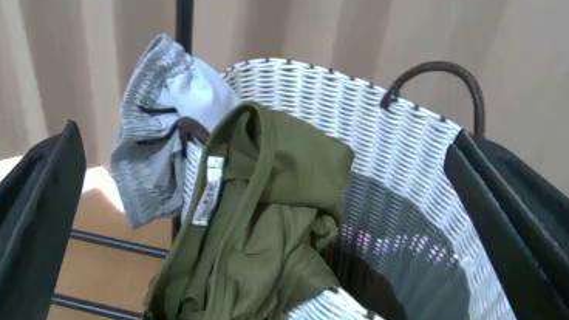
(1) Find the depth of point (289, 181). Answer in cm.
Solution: 40.4
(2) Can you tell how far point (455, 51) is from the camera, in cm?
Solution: 81.6
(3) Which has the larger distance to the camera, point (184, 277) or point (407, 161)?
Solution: point (407, 161)
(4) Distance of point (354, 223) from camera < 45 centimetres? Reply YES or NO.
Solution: NO
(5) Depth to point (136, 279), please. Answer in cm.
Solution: 92.9
